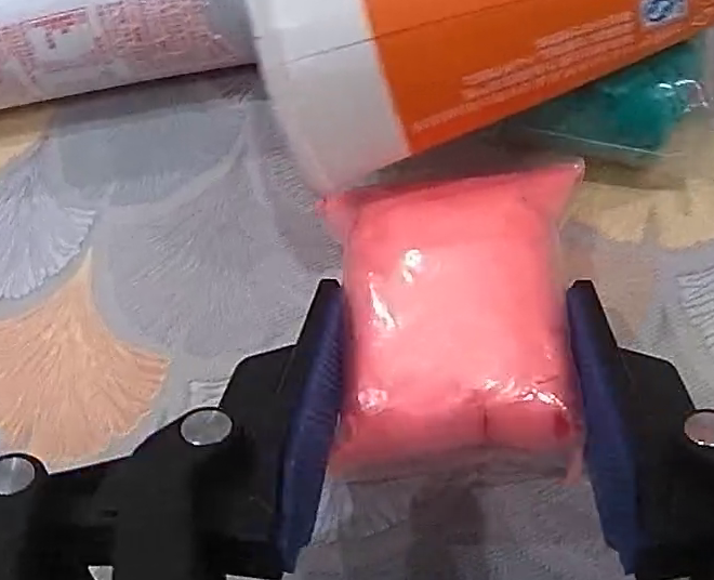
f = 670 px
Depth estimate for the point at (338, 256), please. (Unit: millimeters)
Approx. 146mm.

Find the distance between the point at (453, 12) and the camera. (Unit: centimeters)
Approx. 9.6cm.

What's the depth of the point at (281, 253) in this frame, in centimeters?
Approx. 14.8cm.

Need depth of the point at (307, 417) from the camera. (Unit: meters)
Approx. 0.090m.

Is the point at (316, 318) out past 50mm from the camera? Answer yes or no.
Yes.

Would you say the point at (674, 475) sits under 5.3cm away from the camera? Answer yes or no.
No.

